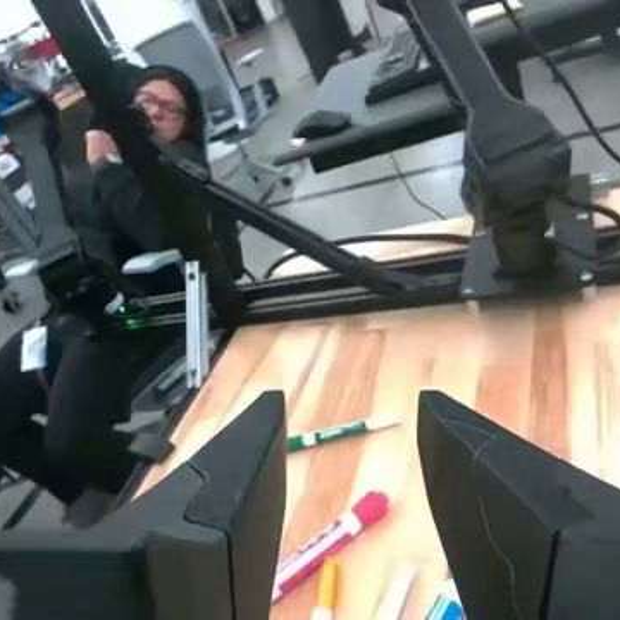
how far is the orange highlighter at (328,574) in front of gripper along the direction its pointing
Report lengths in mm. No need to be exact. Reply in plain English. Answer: That'd be 203 mm.
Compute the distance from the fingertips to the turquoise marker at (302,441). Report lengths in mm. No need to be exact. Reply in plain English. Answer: Estimated at 407 mm.
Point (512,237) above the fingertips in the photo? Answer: Yes.
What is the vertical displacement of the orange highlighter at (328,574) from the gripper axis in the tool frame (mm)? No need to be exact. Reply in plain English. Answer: 251 mm down.
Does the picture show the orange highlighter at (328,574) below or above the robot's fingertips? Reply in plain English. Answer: The orange highlighter at (328,574) appears below the robot's fingertips in the picture.
